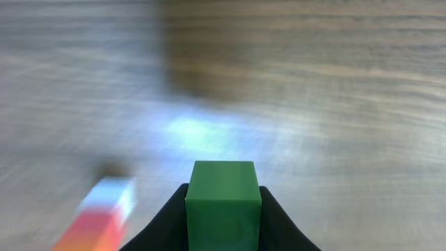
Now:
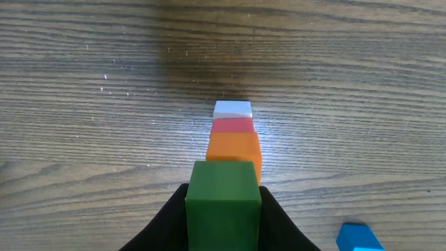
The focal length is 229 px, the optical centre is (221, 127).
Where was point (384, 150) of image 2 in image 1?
hidden
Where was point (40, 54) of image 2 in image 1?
out of view
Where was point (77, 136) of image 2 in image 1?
out of view
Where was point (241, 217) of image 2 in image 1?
moved
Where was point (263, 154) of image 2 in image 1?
hidden
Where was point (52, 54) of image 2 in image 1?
out of view
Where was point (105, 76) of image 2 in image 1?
out of view
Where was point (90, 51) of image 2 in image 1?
out of view
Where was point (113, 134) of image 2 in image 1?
out of view
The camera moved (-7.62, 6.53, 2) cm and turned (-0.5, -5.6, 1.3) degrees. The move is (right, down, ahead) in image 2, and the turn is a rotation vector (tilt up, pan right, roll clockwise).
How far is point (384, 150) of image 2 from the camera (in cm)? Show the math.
Same point in image 1: hidden, so can't triangulate
Estimated depth ≈ 18.4 cm
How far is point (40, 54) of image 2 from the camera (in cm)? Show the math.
Same point in image 1: out of view, so can't triangulate
Estimated depth ≈ 16.9 cm
